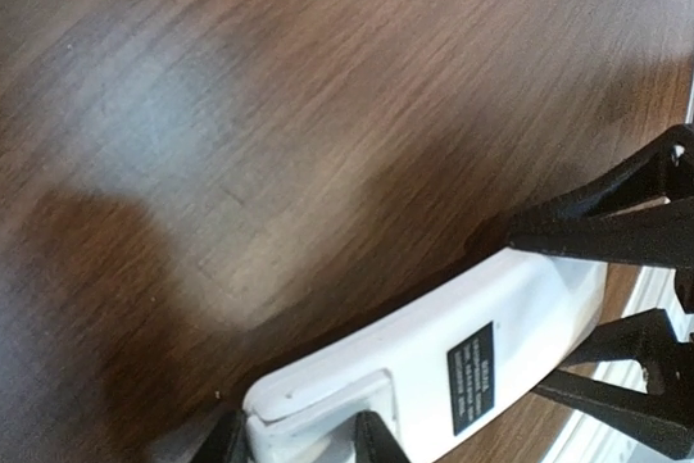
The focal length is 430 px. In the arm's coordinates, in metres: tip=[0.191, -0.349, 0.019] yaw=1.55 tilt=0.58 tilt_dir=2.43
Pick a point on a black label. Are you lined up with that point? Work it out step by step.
Black label: pixel (472, 357)
Where the gripper would land: (301, 430)
Error right in the picture ≈ 0.047 m
Error up in the picture ≈ 0.013 m
Picture right, in the arm's axes = (cos(yaw), sin(yaw)) = (cos(1.55), sin(1.55)) = (0.021, 1.000)
Picture up, in the arm's axes = (-sin(yaw), cos(yaw)) = (-1.000, 0.021)
Move = error right × picture right + error up × picture up = 0.047 × (0.021, 1.000) + 0.013 × (-1.000, 0.021) = (-0.012, 0.047) m
Target = tip + move = (0.191, -0.349) + (-0.012, 0.047) = (0.179, -0.302) m
Length of the move = √((-0.012)² + 0.047²) = 0.049 m
Lined up (within 0.02 m)? 0.049 ≥ 0.02, so no
